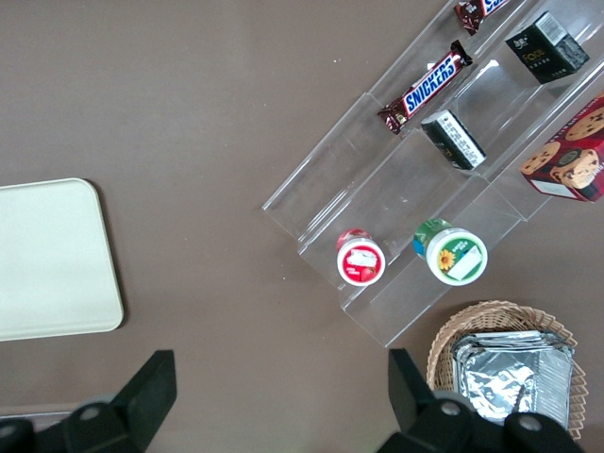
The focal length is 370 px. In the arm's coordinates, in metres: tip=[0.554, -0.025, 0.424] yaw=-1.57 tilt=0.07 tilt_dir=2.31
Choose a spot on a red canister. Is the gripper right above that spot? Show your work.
Red canister: pixel (359, 258)
Where the gripper would land: (314, 213)
Offset right in the image ~ 0.055 m
Offset up in the image ~ -0.029 m
Image right, in the arm's axes = (cos(yaw), sin(yaw)) = (cos(-1.57), sin(-1.57)) = (0.001, -1.000)
Image up, in the arm's axes = (-sin(yaw), cos(yaw)) = (1.000, 0.001)
Move = offset right * image right + offset up * image up = 0.055 * (0.001, -1.000) + (-0.029) * (1.000, 0.001) = (-0.029, -0.055) m
New position = tip + move = (0.554, -0.025) + (-0.029, -0.055) = (0.525, -0.080) m
Distance to move = sqrt((-0.029)**2 + (-0.055)**2) = 0.062 m
Lined up (within 0.02 m)? 0.062 >= 0.02, so no
